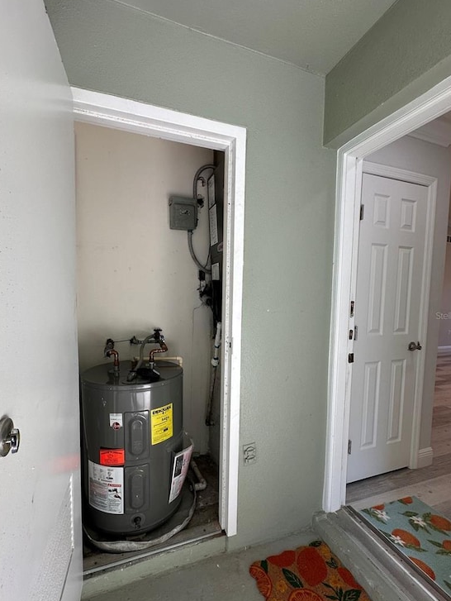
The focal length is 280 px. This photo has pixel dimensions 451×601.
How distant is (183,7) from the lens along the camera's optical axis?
1194mm

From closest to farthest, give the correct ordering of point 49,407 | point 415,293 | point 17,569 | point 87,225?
point 17,569 < point 49,407 < point 87,225 < point 415,293

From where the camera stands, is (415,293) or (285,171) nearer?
(285,171)

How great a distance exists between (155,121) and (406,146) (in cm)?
172

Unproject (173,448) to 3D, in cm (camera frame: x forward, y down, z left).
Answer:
(145, 79, 28)

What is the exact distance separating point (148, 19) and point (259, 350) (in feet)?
4.98

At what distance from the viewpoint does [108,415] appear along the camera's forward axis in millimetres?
1295

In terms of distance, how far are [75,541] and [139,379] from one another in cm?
66

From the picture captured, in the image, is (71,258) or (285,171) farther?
(285,171)

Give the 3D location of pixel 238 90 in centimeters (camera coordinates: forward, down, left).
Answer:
(139, -97, -6)

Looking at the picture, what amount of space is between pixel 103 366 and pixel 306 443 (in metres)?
1.23

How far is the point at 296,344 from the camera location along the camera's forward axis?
1.55 meters

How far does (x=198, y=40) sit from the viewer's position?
1.30 metres

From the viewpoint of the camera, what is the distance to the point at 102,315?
5.97ft

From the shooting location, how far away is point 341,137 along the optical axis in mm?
1485

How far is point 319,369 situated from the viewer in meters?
1.62

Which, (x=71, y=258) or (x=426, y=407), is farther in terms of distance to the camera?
(x=426, y=407)

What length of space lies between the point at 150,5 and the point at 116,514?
2248mm

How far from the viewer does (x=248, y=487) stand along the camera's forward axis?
1.46 m

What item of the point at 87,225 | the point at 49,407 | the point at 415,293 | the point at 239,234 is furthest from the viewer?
the point at 415,293

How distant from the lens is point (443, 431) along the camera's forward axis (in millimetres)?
2746

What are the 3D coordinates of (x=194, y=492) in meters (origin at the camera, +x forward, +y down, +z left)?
(1.68, 1.19, 0.19)

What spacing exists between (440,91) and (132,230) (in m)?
1.64
